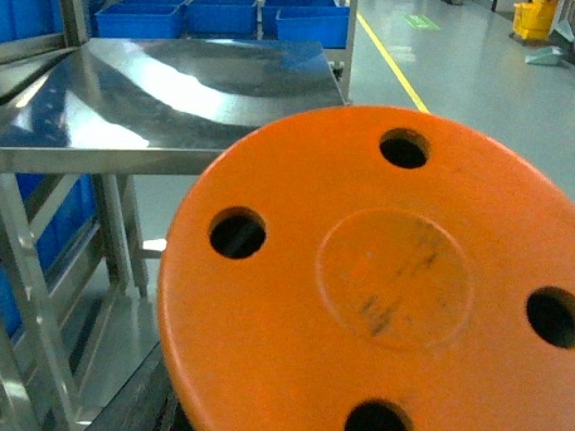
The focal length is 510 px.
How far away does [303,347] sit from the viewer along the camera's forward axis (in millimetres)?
73

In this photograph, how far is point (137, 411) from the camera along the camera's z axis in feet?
0.249

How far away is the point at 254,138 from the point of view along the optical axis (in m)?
0.089

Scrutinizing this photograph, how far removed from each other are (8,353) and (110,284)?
71.2 centimetres

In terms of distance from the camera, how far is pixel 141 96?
0.843 metres

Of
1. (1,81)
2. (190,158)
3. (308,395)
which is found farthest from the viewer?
(1,81)

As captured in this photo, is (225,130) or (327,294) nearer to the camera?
(327,294)

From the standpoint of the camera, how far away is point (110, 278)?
1.507 m

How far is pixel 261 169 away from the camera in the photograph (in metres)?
0.086

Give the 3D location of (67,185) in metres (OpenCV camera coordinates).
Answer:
(-0.403, -0.055, 0.903)

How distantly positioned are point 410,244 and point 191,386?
0.128 ft

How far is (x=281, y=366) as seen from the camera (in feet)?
0.234

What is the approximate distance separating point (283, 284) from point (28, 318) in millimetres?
865

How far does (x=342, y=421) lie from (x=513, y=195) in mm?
45

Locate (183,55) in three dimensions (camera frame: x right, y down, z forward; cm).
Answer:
(-22.2, -34.1, 105.7)

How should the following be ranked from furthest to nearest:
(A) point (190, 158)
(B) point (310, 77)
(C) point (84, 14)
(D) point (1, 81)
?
(C) point (84, 14), (B) point (310, 77), (D) point (1, 81), (A) point (190, 158)

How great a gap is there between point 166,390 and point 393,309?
0.037m

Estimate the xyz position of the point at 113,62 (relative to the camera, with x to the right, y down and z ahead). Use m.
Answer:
(-0.355, -0.314, 1.007)

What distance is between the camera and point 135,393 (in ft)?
0.261

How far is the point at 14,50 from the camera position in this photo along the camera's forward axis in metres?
0.903

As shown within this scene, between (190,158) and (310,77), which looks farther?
(310,77)

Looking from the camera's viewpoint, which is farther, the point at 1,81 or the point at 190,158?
the point at 1,81
